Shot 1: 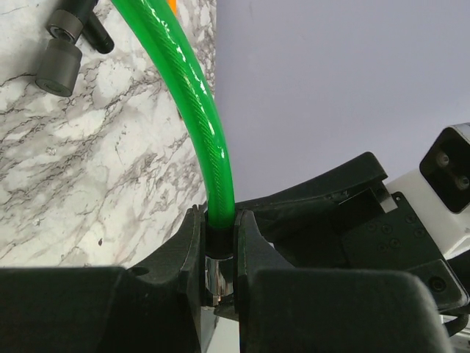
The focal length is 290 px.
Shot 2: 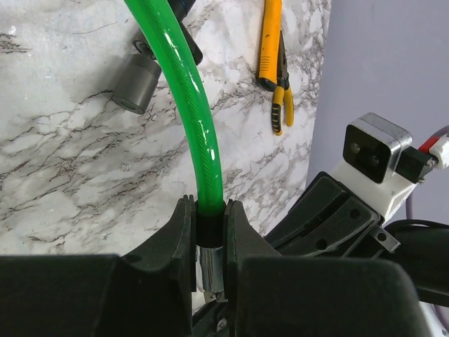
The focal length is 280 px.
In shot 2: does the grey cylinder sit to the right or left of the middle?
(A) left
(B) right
(A)
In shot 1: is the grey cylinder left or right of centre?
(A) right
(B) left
(B)
